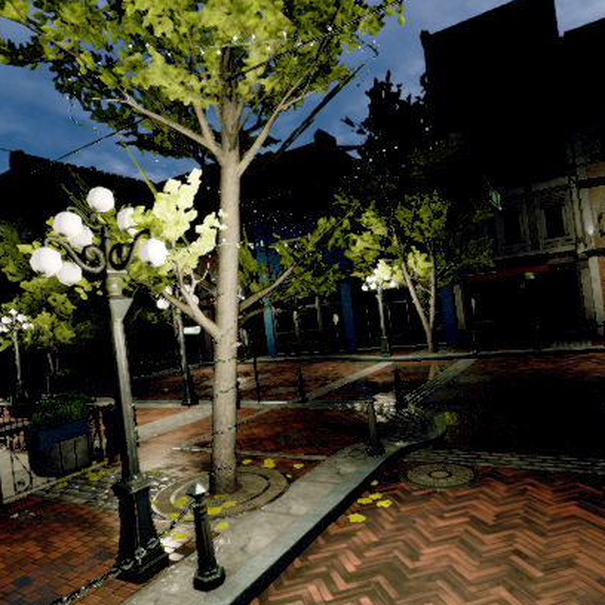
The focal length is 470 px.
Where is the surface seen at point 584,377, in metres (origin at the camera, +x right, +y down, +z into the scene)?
(6.94, 1.87, 12.07)

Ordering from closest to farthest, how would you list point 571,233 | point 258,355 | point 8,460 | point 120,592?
1. point 120,592
2. point 8,460
3. point 571,233
4. point 258,355

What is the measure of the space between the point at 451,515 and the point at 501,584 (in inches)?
52.4

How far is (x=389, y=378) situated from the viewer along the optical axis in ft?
49.4

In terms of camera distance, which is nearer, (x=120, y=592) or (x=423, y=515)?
(x=120, y=592)

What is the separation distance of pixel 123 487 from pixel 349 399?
339 inches

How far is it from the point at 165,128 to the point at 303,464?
531 centimetres

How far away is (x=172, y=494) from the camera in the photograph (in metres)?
6.38

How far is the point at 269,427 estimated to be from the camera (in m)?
9.72

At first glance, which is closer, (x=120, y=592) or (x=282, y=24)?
(x=120, y=592)

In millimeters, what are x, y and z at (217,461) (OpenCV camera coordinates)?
(-1135, 2105, 6178)

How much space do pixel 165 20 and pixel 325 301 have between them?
2140cm

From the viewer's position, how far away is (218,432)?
6.18 metres

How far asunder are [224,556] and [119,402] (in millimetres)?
1820

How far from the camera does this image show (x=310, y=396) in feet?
44.1

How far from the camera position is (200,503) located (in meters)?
4.11

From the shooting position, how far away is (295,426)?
9571 mm

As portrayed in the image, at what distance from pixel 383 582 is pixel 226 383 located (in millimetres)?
2974

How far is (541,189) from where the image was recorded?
2052cm

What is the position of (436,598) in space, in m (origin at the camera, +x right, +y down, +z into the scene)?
(1.07, 2.40, 3.87)

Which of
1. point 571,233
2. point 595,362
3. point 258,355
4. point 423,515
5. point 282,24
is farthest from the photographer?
point 258,355

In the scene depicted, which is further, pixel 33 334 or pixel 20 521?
pixel 33 334

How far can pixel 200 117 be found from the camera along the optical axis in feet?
18.2
